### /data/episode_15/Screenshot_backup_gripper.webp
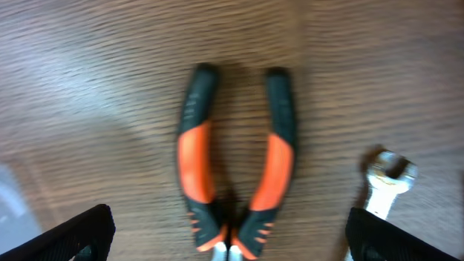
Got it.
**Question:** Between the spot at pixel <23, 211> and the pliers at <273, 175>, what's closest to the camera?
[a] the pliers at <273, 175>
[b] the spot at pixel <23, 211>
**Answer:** a

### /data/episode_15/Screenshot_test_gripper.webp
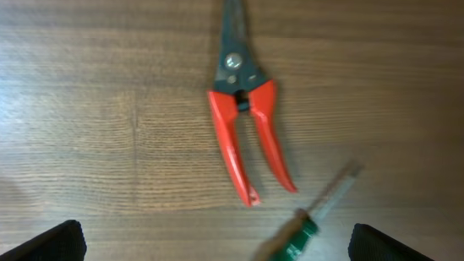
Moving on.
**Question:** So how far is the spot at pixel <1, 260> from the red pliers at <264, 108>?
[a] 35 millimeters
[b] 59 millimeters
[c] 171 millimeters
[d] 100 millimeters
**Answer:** c

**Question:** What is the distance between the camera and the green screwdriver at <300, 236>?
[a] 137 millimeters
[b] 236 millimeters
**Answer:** b

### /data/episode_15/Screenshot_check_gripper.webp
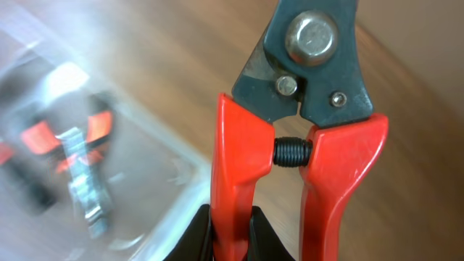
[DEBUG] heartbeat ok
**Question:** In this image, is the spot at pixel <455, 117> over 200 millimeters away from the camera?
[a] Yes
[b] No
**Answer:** a

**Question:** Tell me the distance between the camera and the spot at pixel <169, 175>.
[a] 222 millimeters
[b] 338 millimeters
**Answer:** b

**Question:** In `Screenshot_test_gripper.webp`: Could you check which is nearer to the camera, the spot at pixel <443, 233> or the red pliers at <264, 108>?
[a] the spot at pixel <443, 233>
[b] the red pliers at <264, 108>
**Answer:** b

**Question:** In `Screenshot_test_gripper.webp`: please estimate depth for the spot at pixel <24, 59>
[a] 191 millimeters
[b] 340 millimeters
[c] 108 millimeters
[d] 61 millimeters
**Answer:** a

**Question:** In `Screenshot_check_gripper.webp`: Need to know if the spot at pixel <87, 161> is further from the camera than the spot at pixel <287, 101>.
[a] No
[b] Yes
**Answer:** b

